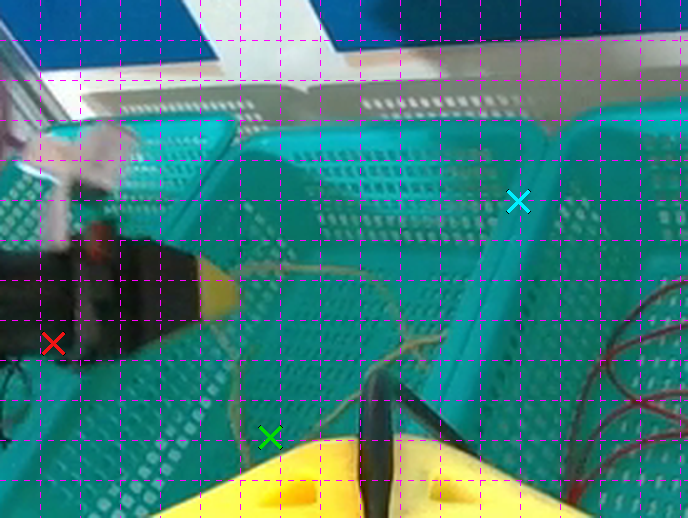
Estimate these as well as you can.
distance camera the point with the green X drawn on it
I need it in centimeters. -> approx. 67.0 centimeters
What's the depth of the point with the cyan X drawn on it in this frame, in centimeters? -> approx. 56.7 centimeters
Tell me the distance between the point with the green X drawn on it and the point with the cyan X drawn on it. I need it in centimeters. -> approx. 23.7 centimeters
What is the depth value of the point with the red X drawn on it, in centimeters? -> approx. 50.3 centimeters
